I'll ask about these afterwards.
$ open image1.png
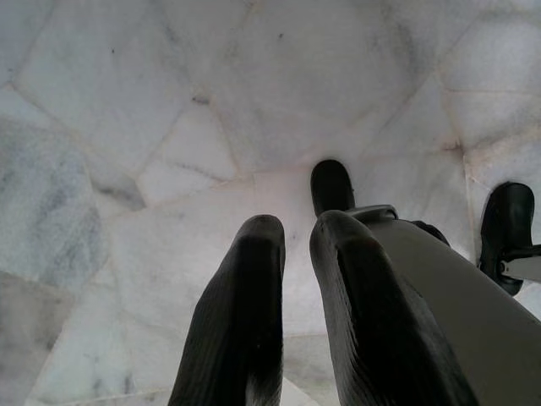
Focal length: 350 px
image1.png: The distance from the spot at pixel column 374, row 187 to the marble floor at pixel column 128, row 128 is 48 centimetres.
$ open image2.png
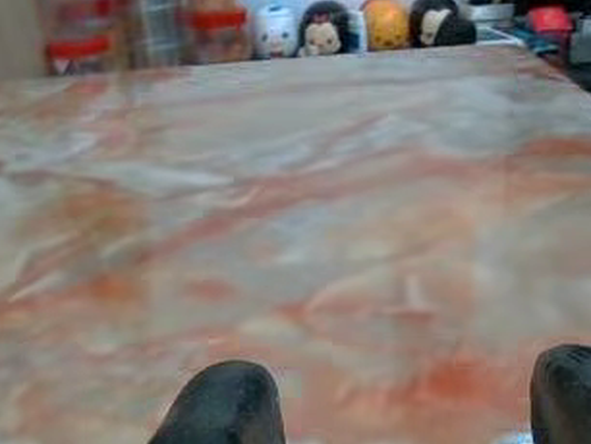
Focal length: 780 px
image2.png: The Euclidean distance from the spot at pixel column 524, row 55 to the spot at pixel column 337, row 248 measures 45 centimetres.
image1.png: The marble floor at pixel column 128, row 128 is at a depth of 67 centimetres.
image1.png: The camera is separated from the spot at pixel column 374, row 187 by 63 centimetres.
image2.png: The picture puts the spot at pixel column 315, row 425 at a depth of 24 centimetres.
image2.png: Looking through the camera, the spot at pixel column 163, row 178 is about 49 centimetres away.
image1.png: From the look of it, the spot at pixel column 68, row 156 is 69 centimetres from the camera.
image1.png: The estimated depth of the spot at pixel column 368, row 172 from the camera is 63 centimetres.
